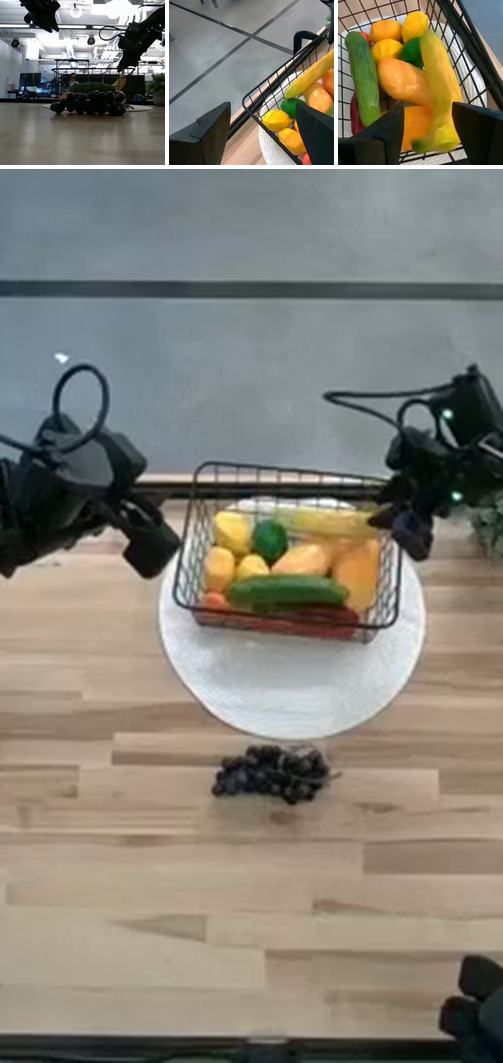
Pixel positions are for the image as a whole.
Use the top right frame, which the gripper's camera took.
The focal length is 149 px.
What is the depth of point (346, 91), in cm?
28.4
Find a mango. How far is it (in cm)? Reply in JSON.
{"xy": [403, 82], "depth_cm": 21.7}
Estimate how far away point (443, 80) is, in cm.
18.8
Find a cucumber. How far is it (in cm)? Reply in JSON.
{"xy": [362, 78], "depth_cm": 20.3}
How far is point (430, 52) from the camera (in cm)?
21.1
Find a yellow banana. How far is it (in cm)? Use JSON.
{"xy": [437, 87], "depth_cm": 19.0}
